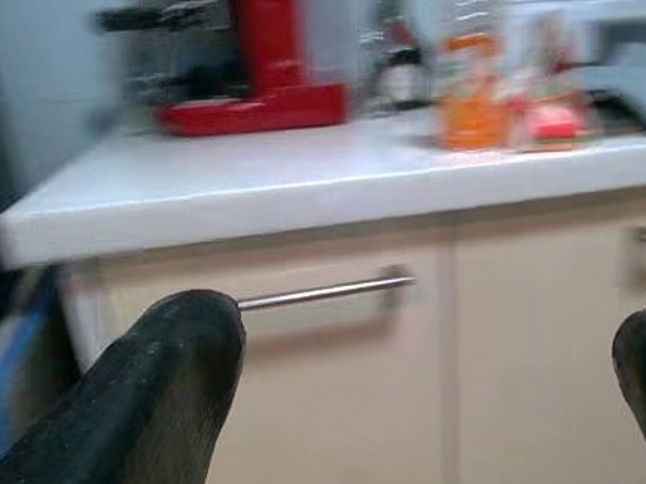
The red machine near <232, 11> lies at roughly 30.2 inches from the camera.
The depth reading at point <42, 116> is 36.5 inches.
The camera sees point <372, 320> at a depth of 19.8 inches.
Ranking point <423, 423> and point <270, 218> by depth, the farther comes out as point <423, 423>.
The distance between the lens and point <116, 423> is 2.5 inches.
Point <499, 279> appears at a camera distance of 20.3 inches.
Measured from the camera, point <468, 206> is 18.6 inches away.
